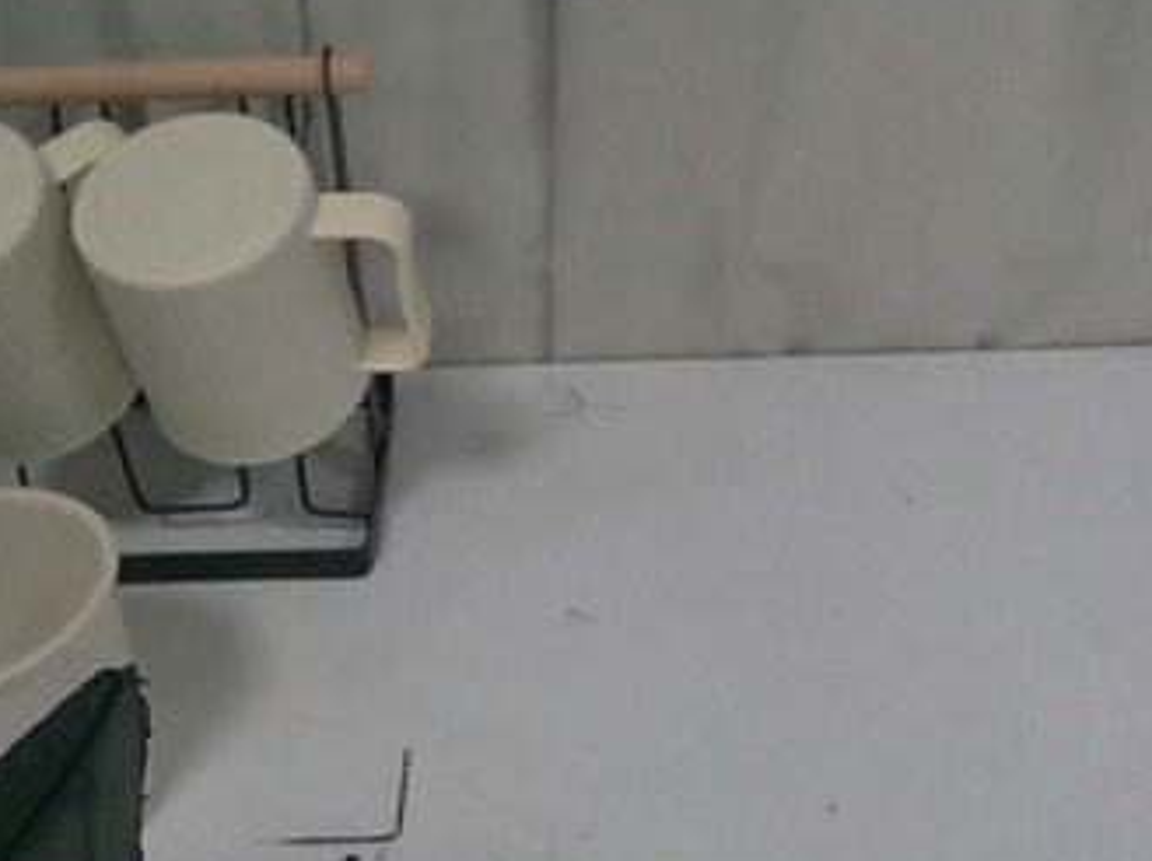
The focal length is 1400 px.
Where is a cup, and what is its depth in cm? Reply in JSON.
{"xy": [211, 239], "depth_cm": 41.8}
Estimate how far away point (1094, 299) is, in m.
0.618
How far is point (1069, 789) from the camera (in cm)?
42.1
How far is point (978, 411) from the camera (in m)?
0.598
